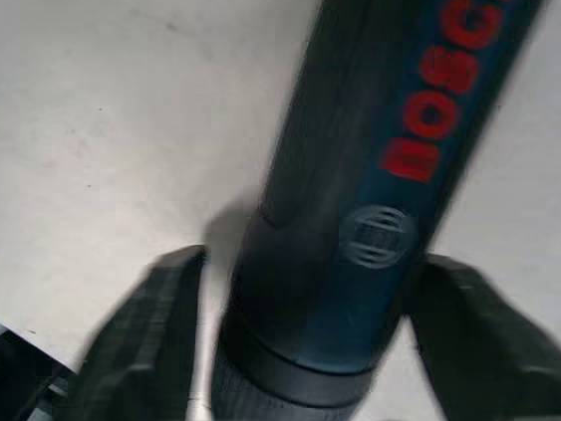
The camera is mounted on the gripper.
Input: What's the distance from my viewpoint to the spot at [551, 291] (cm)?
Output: 9.6 cm
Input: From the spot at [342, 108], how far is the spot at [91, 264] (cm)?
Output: 7.9 cm
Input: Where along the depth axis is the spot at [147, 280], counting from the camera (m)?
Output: 0.085 m
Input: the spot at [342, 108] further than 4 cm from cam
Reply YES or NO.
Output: YES
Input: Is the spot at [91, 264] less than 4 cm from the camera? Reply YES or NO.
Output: NO
